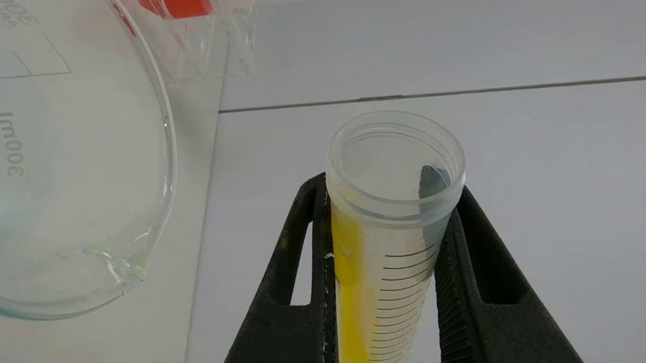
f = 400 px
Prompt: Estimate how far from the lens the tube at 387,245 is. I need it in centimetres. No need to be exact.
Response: 10

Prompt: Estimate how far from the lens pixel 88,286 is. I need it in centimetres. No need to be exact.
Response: 23

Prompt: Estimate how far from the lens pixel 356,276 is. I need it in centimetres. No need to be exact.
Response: 11

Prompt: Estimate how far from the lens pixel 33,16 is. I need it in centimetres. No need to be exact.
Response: 21

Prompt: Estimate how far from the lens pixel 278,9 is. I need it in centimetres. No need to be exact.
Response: 48

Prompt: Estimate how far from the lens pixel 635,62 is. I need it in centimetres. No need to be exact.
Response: 36

